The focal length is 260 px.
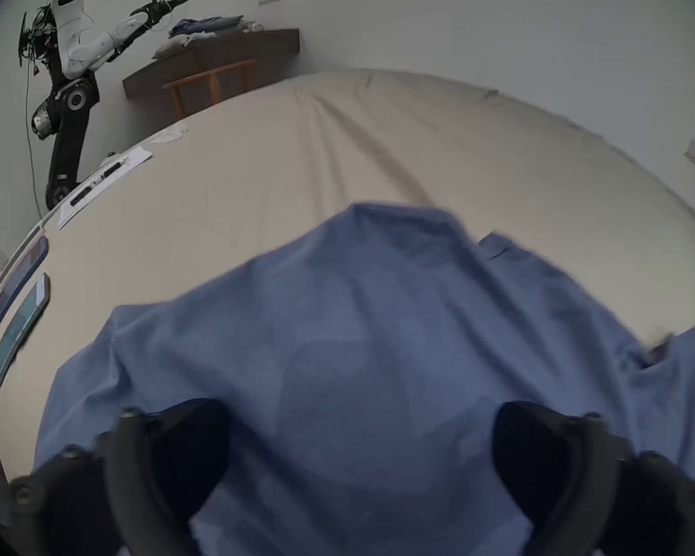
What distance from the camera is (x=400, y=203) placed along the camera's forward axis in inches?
8.46

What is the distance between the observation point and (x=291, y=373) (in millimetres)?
112

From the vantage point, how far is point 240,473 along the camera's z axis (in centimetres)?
8.4

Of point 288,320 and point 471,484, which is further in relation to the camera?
point 288,320

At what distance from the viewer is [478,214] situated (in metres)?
0.21

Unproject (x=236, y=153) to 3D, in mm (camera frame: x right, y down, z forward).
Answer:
(-150, -166, 305)

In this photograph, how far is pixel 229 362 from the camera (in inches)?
4.49

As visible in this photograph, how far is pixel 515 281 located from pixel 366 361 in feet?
0.40

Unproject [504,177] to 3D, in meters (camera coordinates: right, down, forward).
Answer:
(0.188, -0.122, 0.260)

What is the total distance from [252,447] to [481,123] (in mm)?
582

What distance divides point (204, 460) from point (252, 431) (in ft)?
0.10

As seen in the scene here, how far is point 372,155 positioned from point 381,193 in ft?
0.28

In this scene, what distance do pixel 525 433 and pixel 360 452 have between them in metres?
0.06

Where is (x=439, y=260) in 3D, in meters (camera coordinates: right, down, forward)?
(0.064, -0.012, 0.172)

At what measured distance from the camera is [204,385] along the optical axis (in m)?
0.11

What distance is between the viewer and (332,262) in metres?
0.17

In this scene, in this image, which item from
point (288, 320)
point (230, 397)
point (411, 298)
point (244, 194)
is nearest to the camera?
point (230, 397)

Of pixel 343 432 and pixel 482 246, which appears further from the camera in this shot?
pixel 482 246

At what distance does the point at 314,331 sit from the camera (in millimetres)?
126

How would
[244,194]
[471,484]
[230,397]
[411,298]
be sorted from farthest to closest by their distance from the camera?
[244,194] → [411,298] → [230,397] → [471,484]

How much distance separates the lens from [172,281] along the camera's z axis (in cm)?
16.7

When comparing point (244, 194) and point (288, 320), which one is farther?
point (244, 194)

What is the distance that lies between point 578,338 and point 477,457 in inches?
3.89
